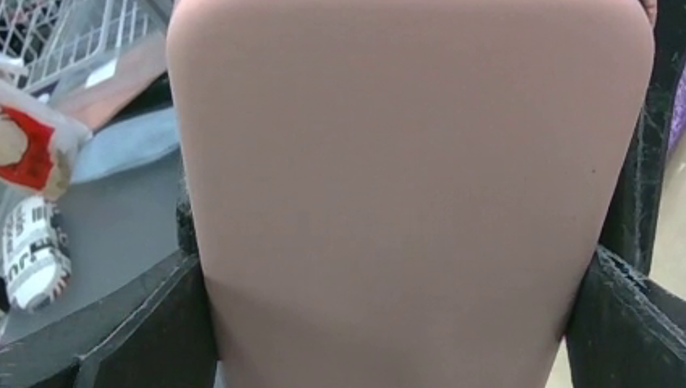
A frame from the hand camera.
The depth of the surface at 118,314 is 0.103 m.
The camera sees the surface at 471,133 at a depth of 0.101 m.
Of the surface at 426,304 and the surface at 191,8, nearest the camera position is the surface at 191,8.
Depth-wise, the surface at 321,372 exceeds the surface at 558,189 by 0.027 m.
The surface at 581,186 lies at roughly 0.105 m from the camera.
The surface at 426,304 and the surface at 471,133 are 0.035 m apart.
